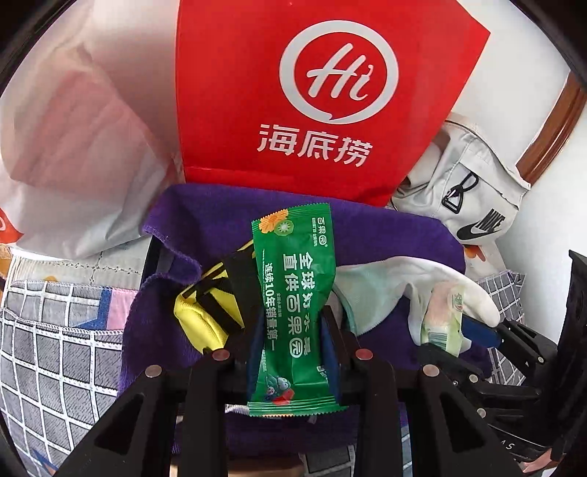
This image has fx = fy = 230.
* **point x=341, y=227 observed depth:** 0.23 m
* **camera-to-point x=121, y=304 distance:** 0.15 m
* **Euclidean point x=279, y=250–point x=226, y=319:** 0.06 m
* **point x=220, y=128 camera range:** 0.15 m
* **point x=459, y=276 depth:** 0.15 m
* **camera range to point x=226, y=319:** 0.14 m
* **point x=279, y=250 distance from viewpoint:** 0.13 m
